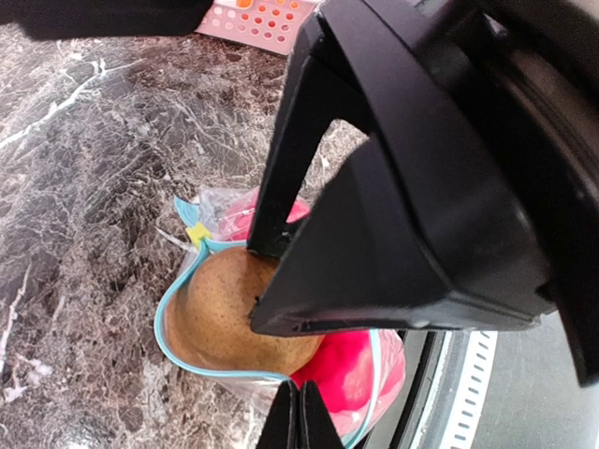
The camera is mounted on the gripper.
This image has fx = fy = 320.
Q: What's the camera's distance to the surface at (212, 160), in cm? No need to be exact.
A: 24 cm.
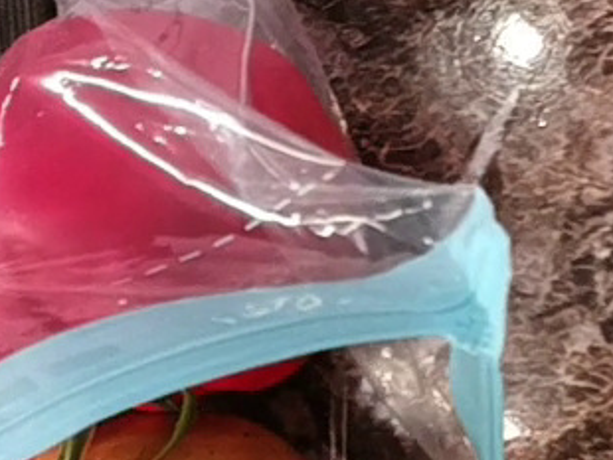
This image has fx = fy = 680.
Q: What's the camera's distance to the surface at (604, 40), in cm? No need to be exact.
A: 11 cm.
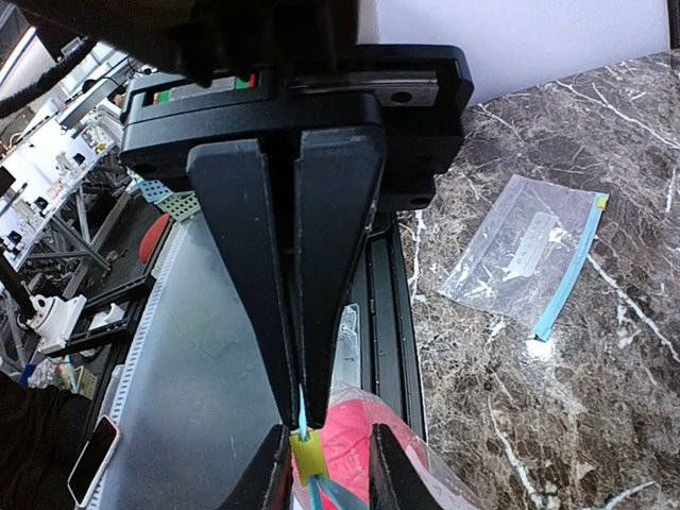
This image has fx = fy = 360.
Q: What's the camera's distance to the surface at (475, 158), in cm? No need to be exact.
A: 49 cm.
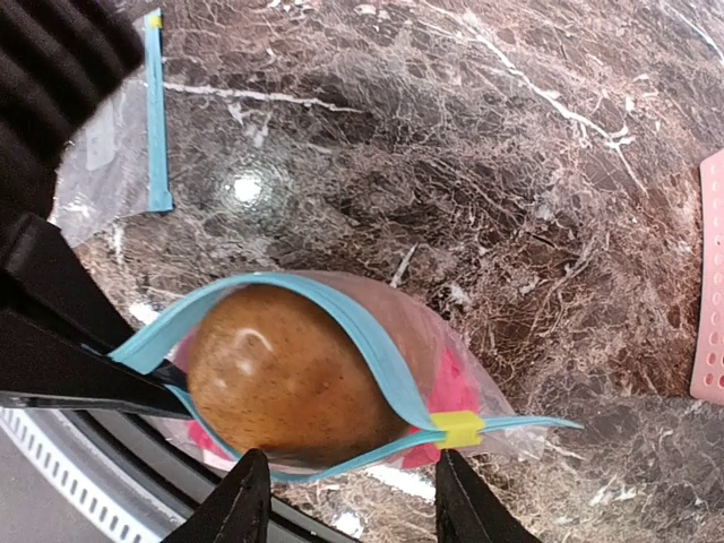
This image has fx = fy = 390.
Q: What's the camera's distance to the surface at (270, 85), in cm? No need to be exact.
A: 25 cm.
